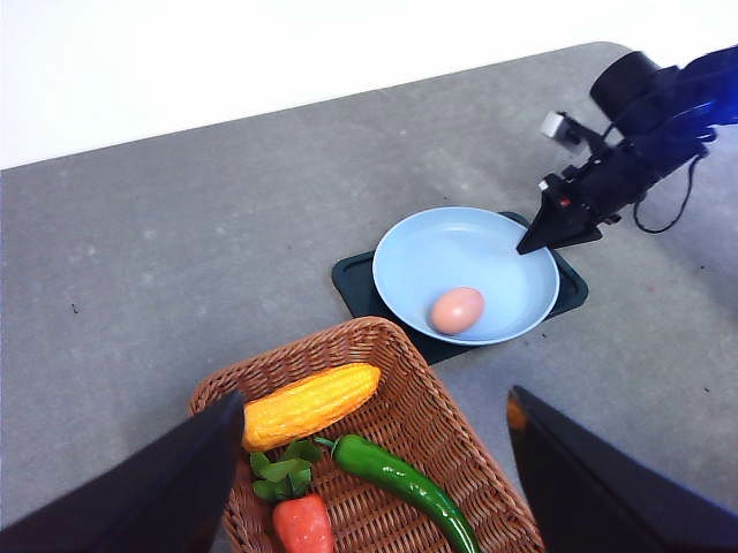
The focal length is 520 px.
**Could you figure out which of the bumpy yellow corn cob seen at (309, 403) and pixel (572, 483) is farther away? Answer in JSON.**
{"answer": "bumpy yellow corn cob seen at (309, 403)"}

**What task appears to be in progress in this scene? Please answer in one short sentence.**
Food items appear to be being moved between a wicker basket and a light blue plate.

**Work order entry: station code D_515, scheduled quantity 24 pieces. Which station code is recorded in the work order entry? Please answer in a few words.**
Station code D_515

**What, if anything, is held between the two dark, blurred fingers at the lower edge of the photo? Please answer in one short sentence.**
The fingers are not holding anything.

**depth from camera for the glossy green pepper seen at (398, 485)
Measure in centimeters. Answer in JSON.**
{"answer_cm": 41.8}

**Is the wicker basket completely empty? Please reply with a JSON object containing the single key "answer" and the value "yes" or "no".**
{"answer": "no"}

